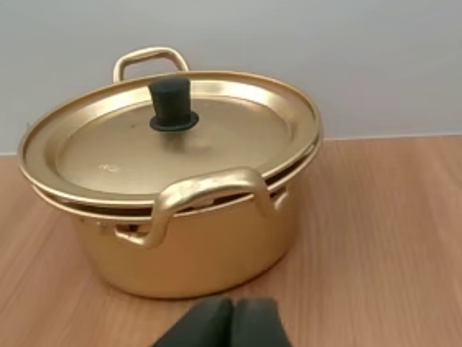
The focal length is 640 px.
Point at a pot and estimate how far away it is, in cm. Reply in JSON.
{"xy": [188, 239], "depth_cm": 31.8}
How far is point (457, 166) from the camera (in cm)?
45.7
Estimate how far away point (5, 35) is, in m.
0.47
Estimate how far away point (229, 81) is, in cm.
42.3
